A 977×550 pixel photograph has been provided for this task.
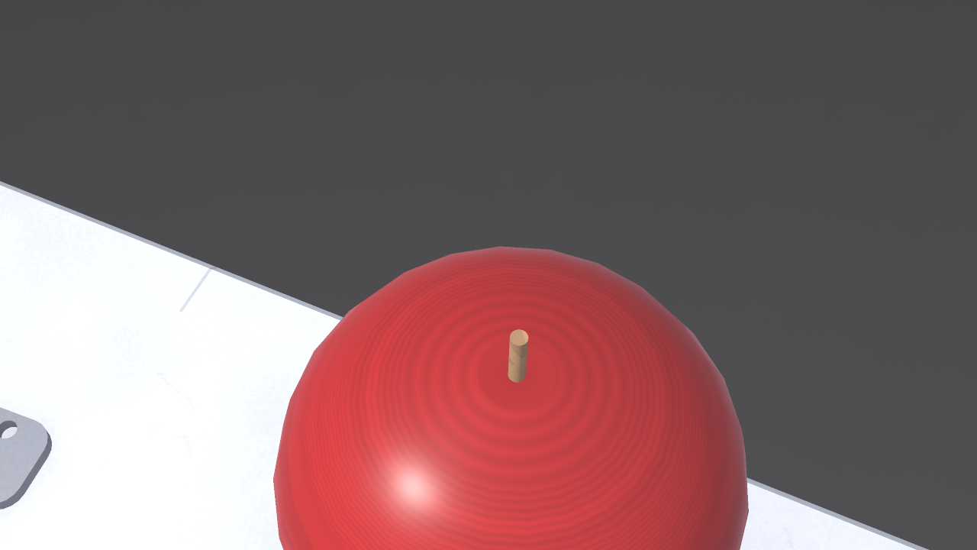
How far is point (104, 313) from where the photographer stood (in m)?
0.256

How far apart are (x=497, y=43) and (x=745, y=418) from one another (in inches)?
19.36

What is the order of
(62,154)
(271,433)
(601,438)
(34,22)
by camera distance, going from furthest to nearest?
(34,22)
(62,154)
(271,433)
(601,438)

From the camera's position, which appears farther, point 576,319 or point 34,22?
point 34,22

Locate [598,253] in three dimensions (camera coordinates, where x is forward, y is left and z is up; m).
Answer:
(1.116, -0.103, 0.020)

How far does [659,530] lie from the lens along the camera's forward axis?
0.165 meters

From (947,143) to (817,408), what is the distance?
0.347 metres

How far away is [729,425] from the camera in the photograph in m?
0.182

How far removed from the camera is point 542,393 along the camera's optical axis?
166 millimetres

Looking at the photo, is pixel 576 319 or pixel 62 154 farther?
pixel 62 154

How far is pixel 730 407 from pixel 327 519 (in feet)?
0.213

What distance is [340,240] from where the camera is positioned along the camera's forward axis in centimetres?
112.2

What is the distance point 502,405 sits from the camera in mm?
165

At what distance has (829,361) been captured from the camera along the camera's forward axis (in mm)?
1054

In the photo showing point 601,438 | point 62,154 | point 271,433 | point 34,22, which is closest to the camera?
point 601,438

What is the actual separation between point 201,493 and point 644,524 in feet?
0.343

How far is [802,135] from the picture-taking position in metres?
1.200

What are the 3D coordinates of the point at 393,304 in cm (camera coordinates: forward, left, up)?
(18.2, 1.5, -0.4)

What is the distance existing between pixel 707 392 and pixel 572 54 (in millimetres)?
1110

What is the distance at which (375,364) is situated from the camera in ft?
0.570

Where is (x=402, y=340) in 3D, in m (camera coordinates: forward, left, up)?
(0.175, 0.013, -0.010)

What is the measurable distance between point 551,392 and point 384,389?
2.4 centimetres
